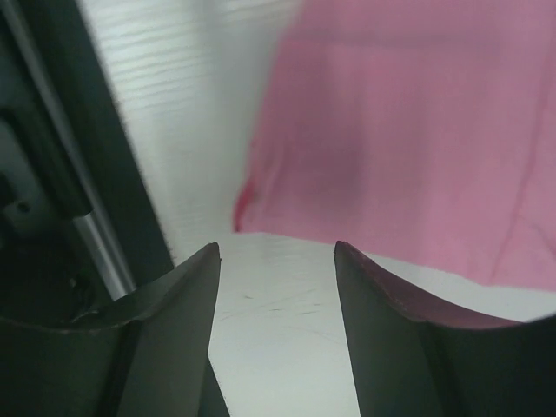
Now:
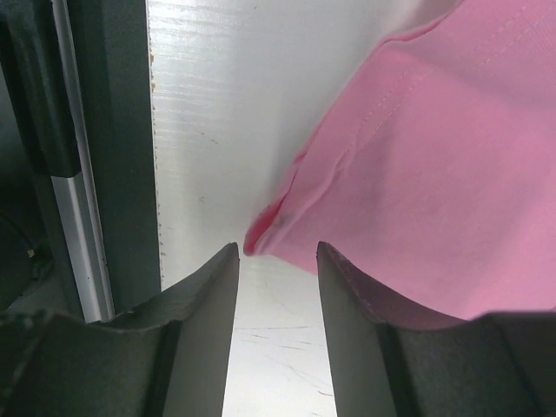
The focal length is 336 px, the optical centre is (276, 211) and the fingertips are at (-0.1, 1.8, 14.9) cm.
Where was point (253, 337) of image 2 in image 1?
[268, 311]
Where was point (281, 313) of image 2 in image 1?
[287, 281]
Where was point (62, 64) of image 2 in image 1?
[58, 130]
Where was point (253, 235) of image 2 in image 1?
[238, 216]
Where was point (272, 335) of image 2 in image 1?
[286, 306]
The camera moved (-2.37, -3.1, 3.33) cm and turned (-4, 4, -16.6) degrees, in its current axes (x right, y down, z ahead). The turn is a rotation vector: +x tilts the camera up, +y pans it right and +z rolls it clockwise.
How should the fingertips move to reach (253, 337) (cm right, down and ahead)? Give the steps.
In image 1: (268, 311)
Lens distortion: small
Without the rotation = (268, 311) rotated by (4, -4, 16.6) degrees = (220, 277)
Disparity in y = 277 - 337 = -60 px
Pixels from centre = 277 - 211 = 66 px
Depth = (focal length * move down - pixels from centre * move ahead) / disparity = (336 * (-3.1) - 66 * 3.33) / (-60) = (-1041.6 - 219.78) / (-60) = -1261.38 / (-60) = 21.0 cm
Right of the camera = (x - centre x) * depth / focal length = (253 - 276) * 21.0 / 336 = -1.4 cm
Down from the camera = (y - centre y) * depth / focal length = (337 - 211) * 21.0 / 336 = 7.9 cm
Offset = (right, down, depth) - fingertips = (-1.4, 7.9, 21.0) - (-0.1, 1.8, 14.9) = (-1.3, 6.1, 6.1) cm
If I closed now, would that point be between the fingertips? no
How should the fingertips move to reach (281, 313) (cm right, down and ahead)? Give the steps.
In image 1: (287, 281)
Lens distortion: small
Without the rotation = (287, 281) rotated by (4, -4, 16.6) degrees = (247, 254)
Disparity in y = 254 - 313 = -59 px
Pixels from centre = 254 - 211 = 43 px
Depth = (focal length * move down - pixels from centre * move ahead) / disparity = (336 * (-3.1) - 43 * 3.33) / (-59) = (-1041.6 - 143.19) / (-59) = -1184.79 / (-59) = 20.1 cm
Right of the camera = (x - centre x) * depth / focal length = (281 - 276) * 20.1 / 336 = 0.3 cm
Down from the camera = (y - centre y) * depth / focal length = (313 - 211) * 20.1 / 336 = 6.1 cm
Offset = (right, down, depth) - fingertips = (0.3, 6.1, 20.1) - (-0.1, 1.8, 14.9) = (0.4, 4.3, 5.2) cm
If I closed now, would that point be between the fingertips? no
